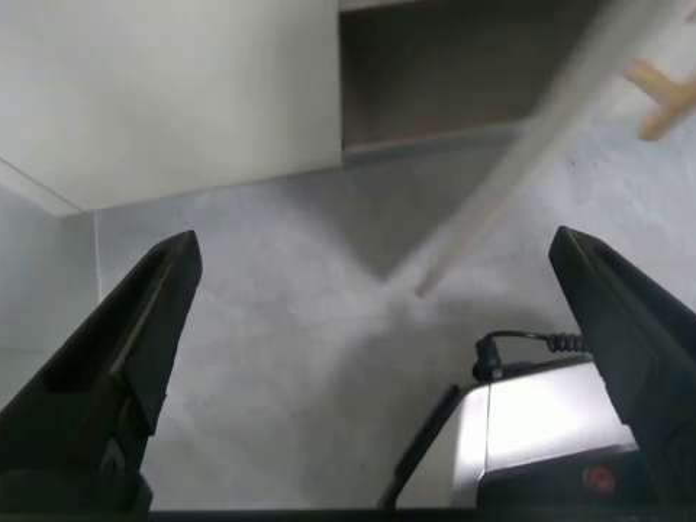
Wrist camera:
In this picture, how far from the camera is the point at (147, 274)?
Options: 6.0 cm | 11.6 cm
11.6 cm
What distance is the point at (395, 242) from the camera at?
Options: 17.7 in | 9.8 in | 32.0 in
32.0 in
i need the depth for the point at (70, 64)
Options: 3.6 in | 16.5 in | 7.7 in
16.5 in
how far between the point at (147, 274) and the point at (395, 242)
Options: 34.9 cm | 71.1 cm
71.1 cm
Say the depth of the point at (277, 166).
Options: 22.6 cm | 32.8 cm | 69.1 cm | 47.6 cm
69.1 cm
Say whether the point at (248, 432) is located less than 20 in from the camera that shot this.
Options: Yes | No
No
